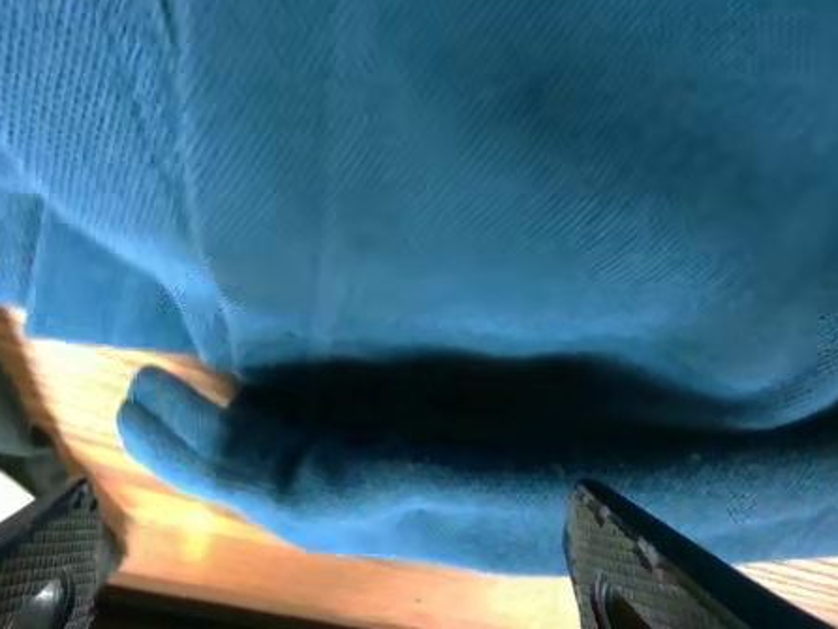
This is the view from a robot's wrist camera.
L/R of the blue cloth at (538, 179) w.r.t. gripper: right
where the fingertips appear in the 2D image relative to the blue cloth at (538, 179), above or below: below
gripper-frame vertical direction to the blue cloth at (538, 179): up
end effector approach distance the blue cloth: 31 mm
